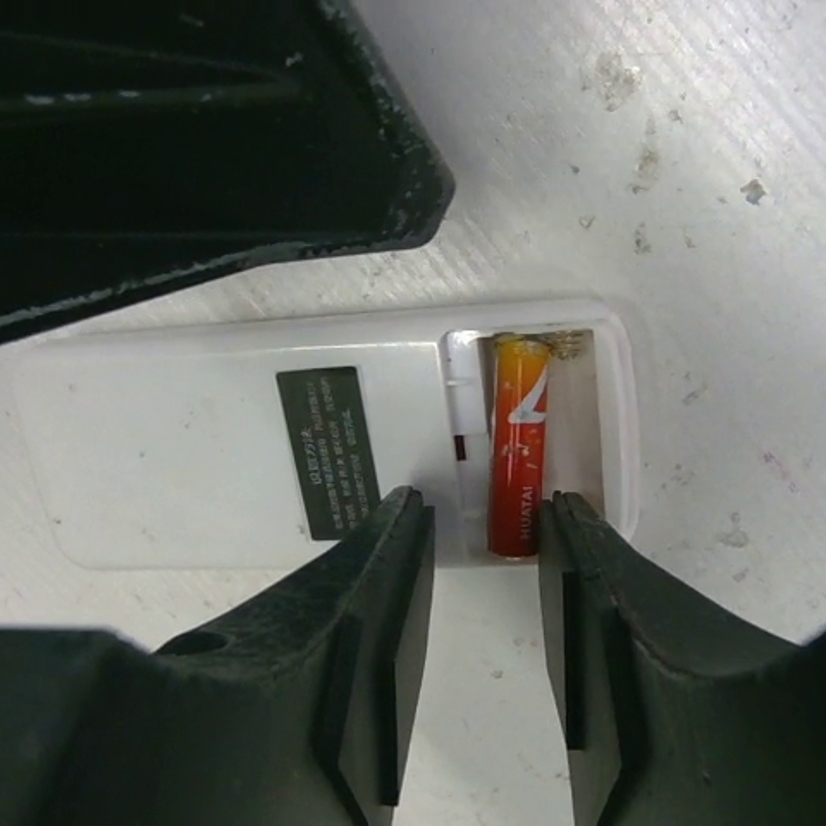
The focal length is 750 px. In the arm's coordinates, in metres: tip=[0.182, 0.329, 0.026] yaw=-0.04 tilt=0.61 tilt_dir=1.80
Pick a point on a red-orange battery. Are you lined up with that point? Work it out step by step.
Red-orange battery: at (518, 437)
Going straight down, the gripper lands at: (485, 503)
Gap right in the picture ≈ 0.006 m
Gap up in the picture ≈ 0.014 m
Picture right, in the arm's axes = (cos(yaw), sin(yaw)) = (cos(-0.04), sin(-0.04)) = (0.999, -0.040)
Picture up, in the arm's axes = (-sin(yaw), cos(yaw)) = (0.040, 0.999)
Move = gap right · picture right + gap up · picture up = 0.006 · (0.999, -0.040) + 0.014 · (0.040, 0.999) = (0.007, 0.014) m
New position = tip + move = (0.182, 0.329) + (0.007, 0.014) = (0.189, 0.343) m
Length of the move = √(0.007² + 0.014²) = 0.016 m
Lined up (within 0.02 m)? 0.016 < 0.02, so yes
